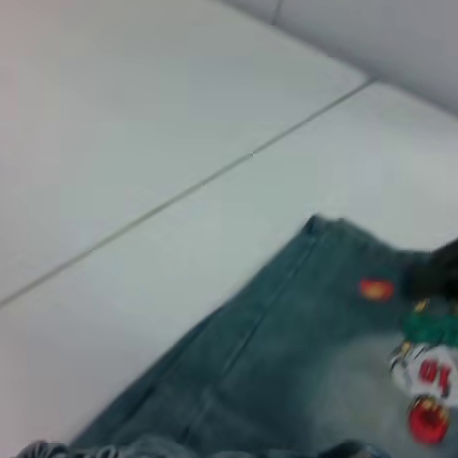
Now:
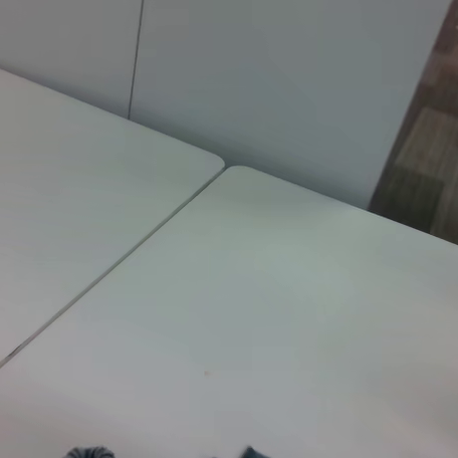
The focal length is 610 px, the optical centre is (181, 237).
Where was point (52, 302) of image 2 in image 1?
[194, 162]
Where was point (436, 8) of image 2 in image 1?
out of view
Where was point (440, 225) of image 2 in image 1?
out of view
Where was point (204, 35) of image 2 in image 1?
out of view
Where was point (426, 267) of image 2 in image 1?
out of view
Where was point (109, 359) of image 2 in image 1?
[244, 216]
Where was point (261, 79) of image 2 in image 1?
out of view
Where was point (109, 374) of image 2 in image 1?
[243, 228]
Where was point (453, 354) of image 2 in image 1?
out of view
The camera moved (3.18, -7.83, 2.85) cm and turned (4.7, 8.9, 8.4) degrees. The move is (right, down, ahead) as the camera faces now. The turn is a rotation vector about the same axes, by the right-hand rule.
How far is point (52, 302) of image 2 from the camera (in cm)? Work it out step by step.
Match in image 1: (194, 162)
Lens distortion: small
Corrected for the turn = (194, 162) rotated by (-4.7, -8.9, -8.4) degrees = (92, 218)
Disparity in y = 218 - 302 = -84 px
Pixels from centre = 218 - 237 = -19 px
Depth = (focal length · move down - pixels from centre · move ahead) / disparity = (610 · (-7.83) - (-19) · 2.85) / (-84) = (-4776.3 - (-54.15)) / (-84) = -4722.15 / (-84) = 56.2 cm
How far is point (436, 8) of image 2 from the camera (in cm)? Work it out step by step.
Match in image 1: out of view, so can't triangulate
Estimated depth ≈ 69.2 cm
